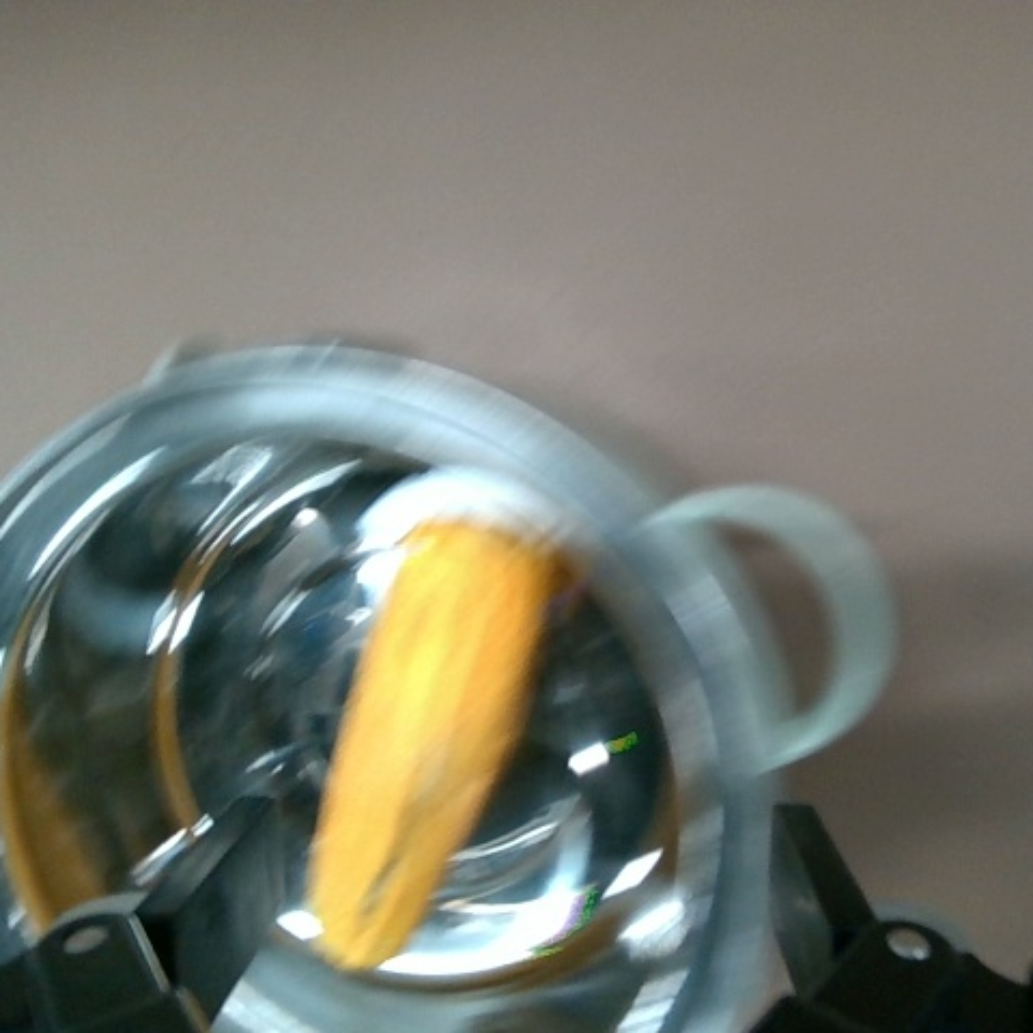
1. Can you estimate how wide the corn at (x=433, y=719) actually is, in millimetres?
47 mm
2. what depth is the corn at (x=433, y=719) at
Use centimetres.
22.6 cm
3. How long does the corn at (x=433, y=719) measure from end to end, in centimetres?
12.7 cm
